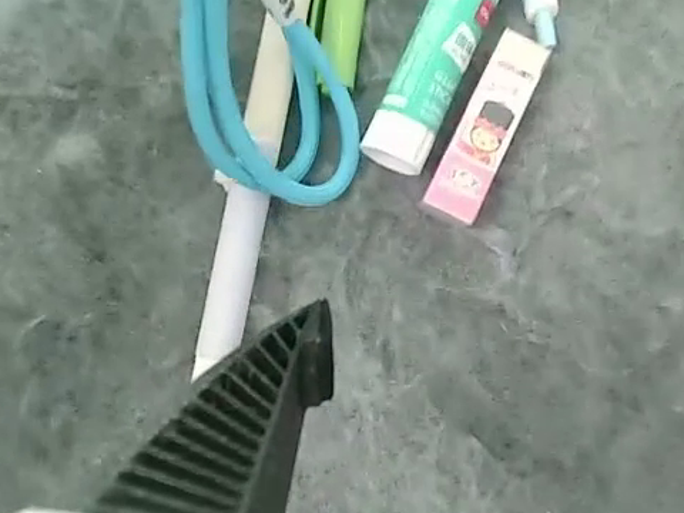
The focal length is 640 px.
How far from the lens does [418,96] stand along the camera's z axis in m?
0.18

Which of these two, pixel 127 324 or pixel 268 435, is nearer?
pixel 268 435

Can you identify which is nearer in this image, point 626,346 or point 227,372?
point 227,372

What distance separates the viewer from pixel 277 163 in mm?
197

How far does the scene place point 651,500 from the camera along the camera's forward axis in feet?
0.63

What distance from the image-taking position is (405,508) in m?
0.19

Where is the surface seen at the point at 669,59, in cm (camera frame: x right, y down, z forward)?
(10.6, -6.4, 20.0)

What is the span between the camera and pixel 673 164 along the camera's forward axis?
0.20m

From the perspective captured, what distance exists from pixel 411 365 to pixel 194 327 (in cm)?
6.5

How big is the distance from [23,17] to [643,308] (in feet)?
0.68

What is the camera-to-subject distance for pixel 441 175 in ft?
0.61

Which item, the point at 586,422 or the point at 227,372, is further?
the point at 586,422

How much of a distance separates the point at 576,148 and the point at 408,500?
119 mm

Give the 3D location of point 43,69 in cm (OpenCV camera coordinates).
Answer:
(-8.8, -5.6, 19.6)

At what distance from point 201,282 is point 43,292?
44 millimetres

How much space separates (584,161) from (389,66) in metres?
0.07

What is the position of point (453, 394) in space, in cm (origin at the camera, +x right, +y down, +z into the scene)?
(3.4, 4.1, 19.3)

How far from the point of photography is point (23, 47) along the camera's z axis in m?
0.20

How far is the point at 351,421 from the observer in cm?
19.2

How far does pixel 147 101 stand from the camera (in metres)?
0.20
